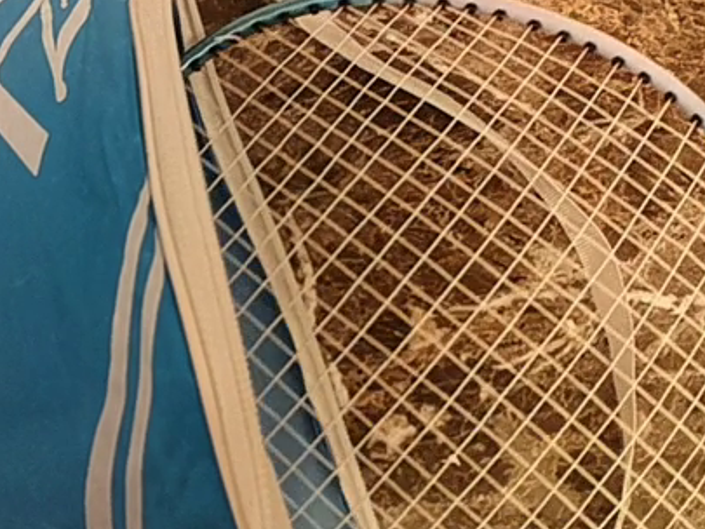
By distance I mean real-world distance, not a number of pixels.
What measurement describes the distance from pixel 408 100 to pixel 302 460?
13.5 cm

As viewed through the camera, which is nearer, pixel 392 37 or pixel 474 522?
pixel 474 522

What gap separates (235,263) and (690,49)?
23.0 cm

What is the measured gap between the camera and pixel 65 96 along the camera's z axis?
174 millimetres

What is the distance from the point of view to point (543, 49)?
23.2 cm

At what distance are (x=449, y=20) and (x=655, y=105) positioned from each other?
0.315 ft

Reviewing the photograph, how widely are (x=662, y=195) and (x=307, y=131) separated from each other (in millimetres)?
144

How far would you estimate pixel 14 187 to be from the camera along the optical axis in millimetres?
166

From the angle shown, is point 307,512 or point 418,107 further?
point 418,107

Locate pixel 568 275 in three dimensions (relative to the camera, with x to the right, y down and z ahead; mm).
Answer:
(78, 4, 208)

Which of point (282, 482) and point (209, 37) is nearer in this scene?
point (282, 482)

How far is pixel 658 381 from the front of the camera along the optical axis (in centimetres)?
20.1

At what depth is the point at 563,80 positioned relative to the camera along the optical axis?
9.03 inches

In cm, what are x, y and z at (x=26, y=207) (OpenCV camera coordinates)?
(-10.0, -1.8, 16.5)

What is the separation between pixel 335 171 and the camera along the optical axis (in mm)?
210

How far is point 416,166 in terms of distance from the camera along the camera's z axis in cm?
21.4

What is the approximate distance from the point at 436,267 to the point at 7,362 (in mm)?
142

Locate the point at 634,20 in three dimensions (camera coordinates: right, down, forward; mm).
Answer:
(134, -111, 243)

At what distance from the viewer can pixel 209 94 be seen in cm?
21.1

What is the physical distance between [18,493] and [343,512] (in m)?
0.101

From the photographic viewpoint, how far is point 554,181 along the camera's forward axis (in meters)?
0.217
